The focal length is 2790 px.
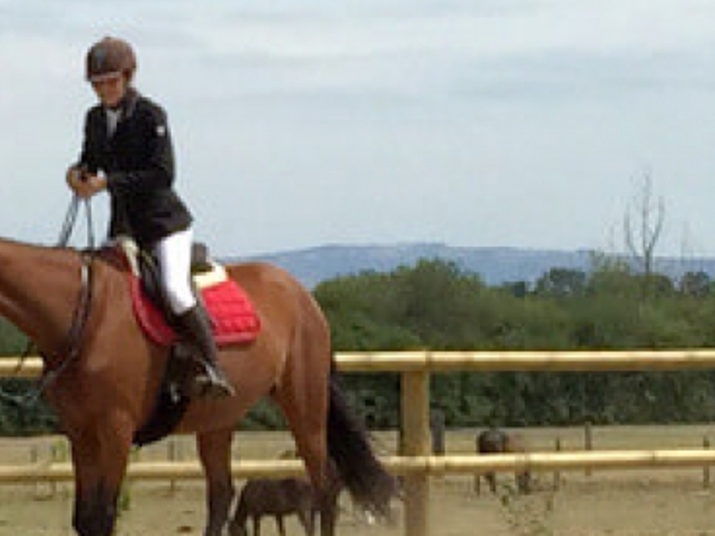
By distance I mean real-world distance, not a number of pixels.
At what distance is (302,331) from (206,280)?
77cm

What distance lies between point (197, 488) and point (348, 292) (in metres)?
4.19

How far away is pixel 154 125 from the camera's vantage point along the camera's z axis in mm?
12630

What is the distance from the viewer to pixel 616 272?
44.8 meters

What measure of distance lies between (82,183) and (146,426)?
1203mm

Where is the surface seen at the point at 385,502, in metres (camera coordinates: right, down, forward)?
(0.14, 1.20, 14.26)

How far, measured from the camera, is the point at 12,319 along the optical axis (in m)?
12.5

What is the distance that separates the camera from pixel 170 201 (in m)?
13.0

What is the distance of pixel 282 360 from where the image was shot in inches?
538

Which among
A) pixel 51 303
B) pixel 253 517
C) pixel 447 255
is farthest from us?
pixel 447 255

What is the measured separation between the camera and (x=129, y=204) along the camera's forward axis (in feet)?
42.7

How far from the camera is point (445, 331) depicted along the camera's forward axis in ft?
143

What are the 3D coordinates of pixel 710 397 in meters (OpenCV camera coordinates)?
(4.25, 1.56, 33.71)

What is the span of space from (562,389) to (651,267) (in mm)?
24303

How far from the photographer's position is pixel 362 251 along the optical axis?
4782 cm

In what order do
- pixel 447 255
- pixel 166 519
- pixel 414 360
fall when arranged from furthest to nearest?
pixel 447 255
pixel 166 519
pixel 414 360

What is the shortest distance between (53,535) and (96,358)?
737 inches

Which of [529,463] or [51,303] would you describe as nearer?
[51,303]

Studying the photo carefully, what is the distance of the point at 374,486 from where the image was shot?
14.2m

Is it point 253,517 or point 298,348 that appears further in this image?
point 253,517

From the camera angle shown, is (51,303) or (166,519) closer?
(51,303)

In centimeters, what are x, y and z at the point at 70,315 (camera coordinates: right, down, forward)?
(-130, 22, 1259)

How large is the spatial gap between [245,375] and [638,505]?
21.1 metres
